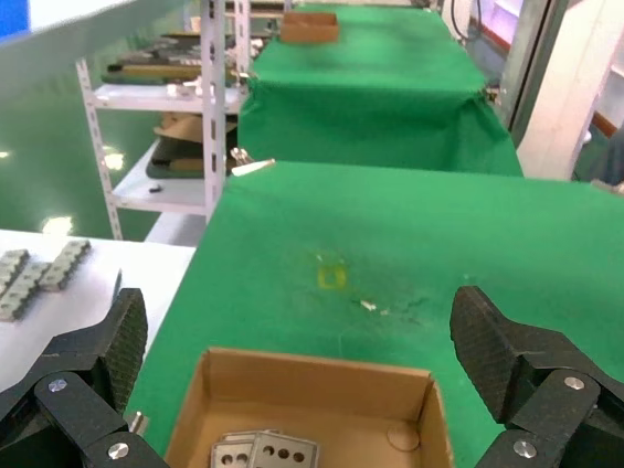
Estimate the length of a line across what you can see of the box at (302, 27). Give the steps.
Physical span ≈ 18.0 cm
Edges: (281, 27), (338, 27)
Span in pixels = 338 − 281 = 57 px
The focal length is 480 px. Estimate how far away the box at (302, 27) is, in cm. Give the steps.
Distance from the camera = focal length × physical span / span in pixels = 480 × 18.0 / 57 = 151.6 cm
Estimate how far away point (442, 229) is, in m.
0.616
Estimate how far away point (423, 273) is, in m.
0.544
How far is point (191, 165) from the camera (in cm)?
168.3
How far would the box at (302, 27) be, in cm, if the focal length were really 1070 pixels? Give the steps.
Distance from the camera = focal length × physical span / span in pixels = 1070 × 18.0 / 57 = 337.9 cm
